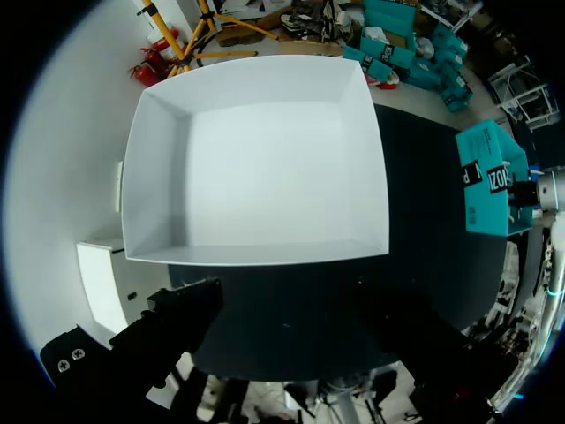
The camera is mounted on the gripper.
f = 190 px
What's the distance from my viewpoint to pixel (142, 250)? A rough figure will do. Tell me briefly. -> 0.25 m.
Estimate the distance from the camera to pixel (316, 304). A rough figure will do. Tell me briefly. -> Estimated at 0.35 m.
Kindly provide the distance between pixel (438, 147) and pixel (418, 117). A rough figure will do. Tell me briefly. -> 0.09 m
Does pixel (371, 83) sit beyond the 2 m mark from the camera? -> No.
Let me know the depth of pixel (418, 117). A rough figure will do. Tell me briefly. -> Depth: 0.34 m.
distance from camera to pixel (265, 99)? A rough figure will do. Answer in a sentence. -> Pixel (265, 99) sits about 0.33 m away.
